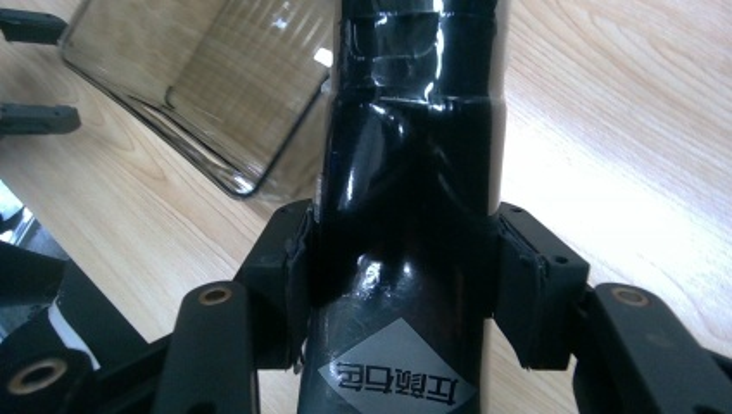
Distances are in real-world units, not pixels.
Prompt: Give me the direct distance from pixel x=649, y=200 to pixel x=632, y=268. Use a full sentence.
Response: The distance from pixel x=649, y=200 to pixel x=632, y=268 is 0.036 metres.

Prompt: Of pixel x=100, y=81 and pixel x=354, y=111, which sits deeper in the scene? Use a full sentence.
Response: As for pixel x=100, y=81 and pixel x=354, y=111, the farther away is pixel x=100, y=81.

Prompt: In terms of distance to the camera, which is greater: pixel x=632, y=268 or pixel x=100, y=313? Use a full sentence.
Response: Of the two, pixel x=632, y=268 and pixel x=100, y=313, the farther is pixel x=100, y=313.

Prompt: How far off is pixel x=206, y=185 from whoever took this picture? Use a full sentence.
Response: Looking through the camera, pixel x=206, y=185 is about 0.266 metres away.

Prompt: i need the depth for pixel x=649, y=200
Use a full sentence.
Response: The camera is separated from pixel x=649, y=200 by 0.191 metres.

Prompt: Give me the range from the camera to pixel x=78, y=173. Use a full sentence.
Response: Seen from the camera, pixel x=78, y=173 lies at a depth of 0.301 metres.

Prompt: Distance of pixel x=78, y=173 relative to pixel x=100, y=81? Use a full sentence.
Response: The distance separating pixel x=100, y=81 and pixel x=78, y=173 is roughly 0.110 metres.

